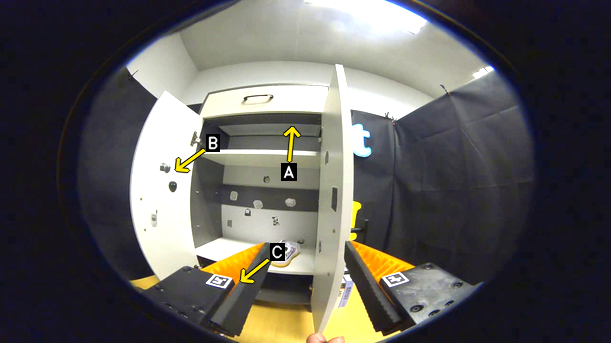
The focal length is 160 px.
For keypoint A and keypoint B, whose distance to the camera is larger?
keypoint A

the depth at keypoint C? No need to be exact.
~7 cm

